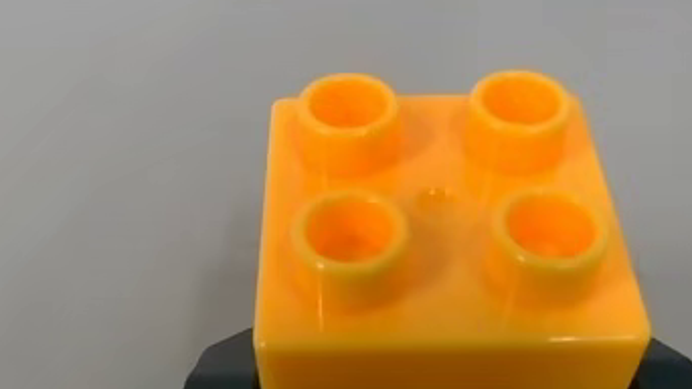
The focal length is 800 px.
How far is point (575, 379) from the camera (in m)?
0.067
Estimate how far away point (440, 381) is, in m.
0.067
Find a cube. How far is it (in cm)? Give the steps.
Pixel: (446, 300)
Endpoints: (257, 308), (641, 303)
Apparent size = sqrt((641 - 257)^2 + (308 - 303)^2) = 384 px
True size ≈ 3.2 cm
Depth = focal length * true size / apparent size = 800 * 3.2 / 384 = 6.7 cm
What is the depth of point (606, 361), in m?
0.066
